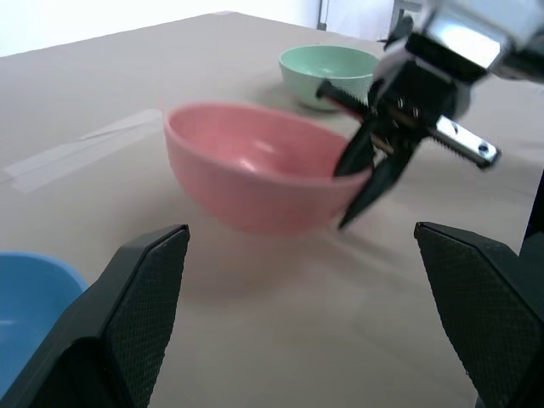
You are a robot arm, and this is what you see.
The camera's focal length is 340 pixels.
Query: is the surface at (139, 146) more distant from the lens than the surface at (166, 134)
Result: yes
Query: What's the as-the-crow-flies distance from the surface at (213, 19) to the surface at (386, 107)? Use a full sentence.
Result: The Euclidean distance from the surface at (213, 19) to the surface at (386, 107) measures 765 millimeters.
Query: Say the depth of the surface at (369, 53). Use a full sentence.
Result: The picture puts the surface at (369, 53) at a depth of 456 millimeters.
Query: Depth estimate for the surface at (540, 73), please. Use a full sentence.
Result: The depth at the surface at (540, 73) is 217 millimeters.
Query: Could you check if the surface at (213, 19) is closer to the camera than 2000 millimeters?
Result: yes
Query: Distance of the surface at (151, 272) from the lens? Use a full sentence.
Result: Relative to the camera, the surface at (151, 272) sits at a depth of 73 millimeters.
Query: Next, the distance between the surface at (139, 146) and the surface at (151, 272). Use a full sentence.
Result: The distance separating the surface at (139, 146) and the surface at (151, 272) is roughly 319 millimeters.
